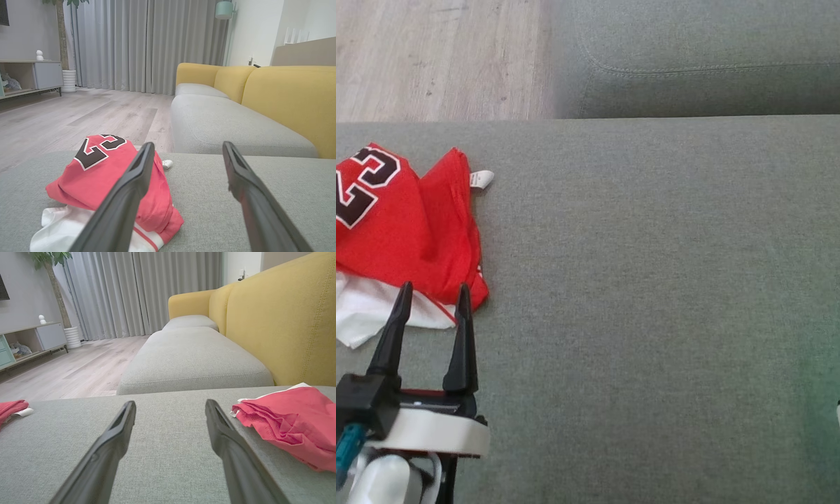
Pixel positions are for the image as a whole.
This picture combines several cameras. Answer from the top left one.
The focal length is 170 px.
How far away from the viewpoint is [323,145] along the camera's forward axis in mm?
652

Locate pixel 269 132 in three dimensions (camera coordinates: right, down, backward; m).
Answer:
(0.429, 0.029, -0.674)

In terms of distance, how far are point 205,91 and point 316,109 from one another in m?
1.345

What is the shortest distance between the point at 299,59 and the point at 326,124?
2.948 ft

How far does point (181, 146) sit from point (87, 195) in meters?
0.570

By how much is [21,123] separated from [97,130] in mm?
669

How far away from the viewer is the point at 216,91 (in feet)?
6.673

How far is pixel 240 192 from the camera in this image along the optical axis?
76 mm

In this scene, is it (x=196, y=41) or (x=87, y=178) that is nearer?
(x=87, y=178)

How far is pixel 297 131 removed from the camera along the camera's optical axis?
81.2 centimetres

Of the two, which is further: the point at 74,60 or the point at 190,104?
the point at 74,60

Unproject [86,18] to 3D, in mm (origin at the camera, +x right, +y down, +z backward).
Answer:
(-1492, -1973, -3342)

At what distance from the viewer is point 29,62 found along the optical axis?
2.124 m

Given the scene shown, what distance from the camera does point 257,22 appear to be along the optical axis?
79.91 inches

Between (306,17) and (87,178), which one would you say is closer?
(87,178)

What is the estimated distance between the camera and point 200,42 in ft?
11.087

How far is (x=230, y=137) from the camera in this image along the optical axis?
0.627 m
